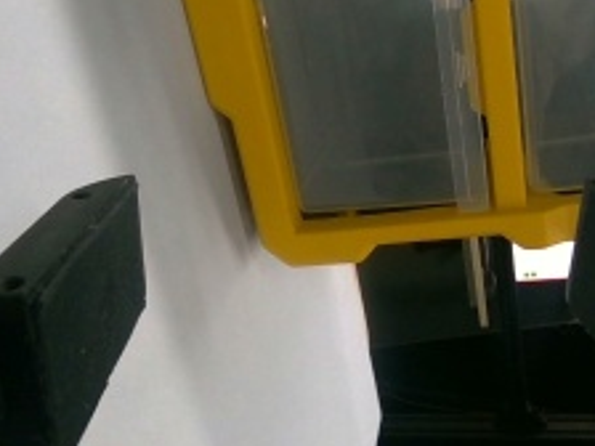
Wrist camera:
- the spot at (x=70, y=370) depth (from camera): 7.5 cm
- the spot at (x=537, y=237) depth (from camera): 22.8 cm
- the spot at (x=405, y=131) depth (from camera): 23.0 cm
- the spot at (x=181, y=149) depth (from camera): 21.0 cm
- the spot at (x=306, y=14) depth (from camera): 22.1 cm
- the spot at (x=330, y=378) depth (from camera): 37.5 cm
